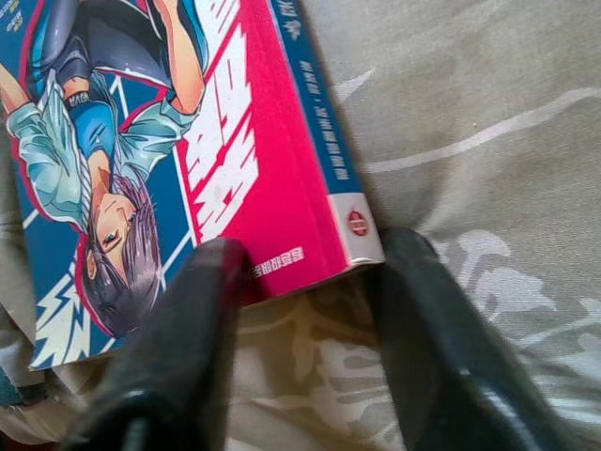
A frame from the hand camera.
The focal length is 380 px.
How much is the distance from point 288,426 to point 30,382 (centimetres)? 13.9 centimetres.
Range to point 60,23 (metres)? 0.153 metres.
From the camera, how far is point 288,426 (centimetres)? 11.2 centimetres.
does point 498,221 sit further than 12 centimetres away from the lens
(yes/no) No.
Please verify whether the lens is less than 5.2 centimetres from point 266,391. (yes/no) No.
